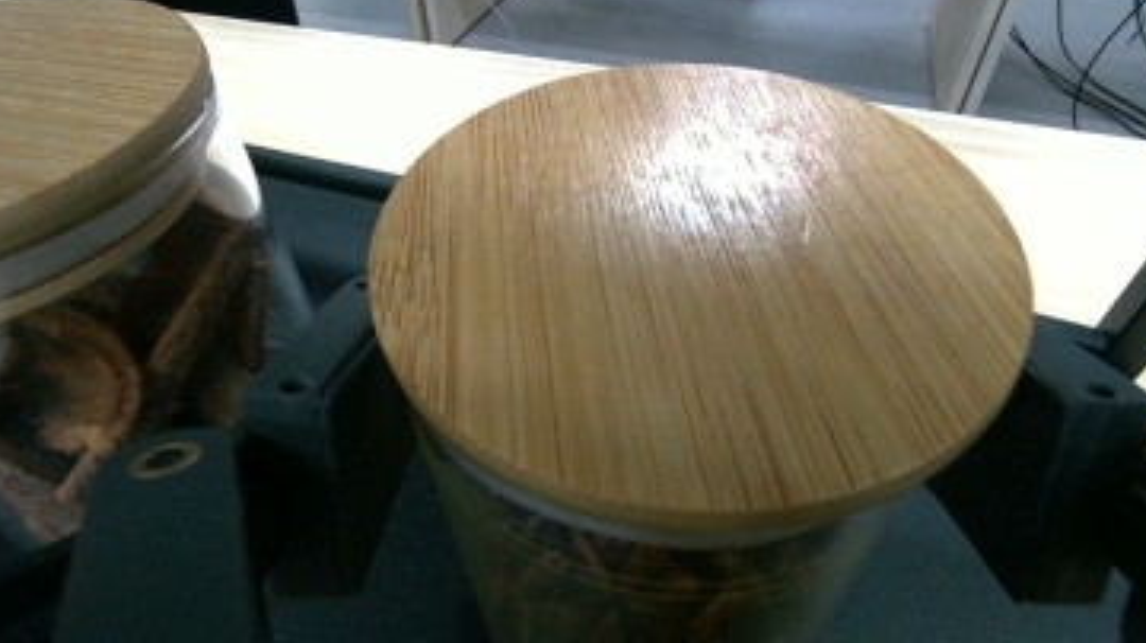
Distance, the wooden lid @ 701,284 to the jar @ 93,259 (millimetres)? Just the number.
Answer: 78
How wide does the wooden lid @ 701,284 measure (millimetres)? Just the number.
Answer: 53
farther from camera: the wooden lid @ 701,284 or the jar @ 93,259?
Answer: jar
